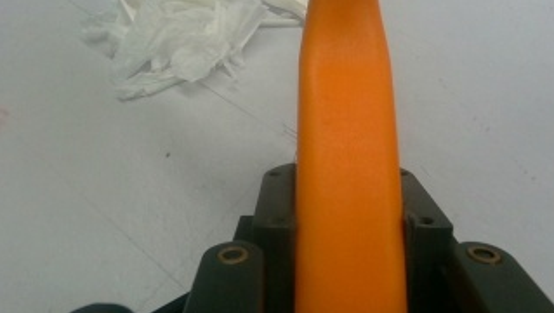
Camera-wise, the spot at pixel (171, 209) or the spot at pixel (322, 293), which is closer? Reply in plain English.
Closer: the spot at pixel (322, 293)
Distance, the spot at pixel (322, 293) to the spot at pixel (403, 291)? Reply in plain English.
Best guess: 0.6 inches.
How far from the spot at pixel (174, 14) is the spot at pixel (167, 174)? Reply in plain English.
The distance is about 3.8 inches.
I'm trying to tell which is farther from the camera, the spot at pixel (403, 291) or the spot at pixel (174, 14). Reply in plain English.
The spot at pixel (174, 14).
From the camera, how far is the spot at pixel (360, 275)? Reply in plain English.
Estimated at 2.9 inches.
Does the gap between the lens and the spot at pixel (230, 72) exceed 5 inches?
yes
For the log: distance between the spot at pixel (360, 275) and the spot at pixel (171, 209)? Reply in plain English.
About 5.6 inches.
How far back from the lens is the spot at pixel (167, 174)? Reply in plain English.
That's 8.1 inches.
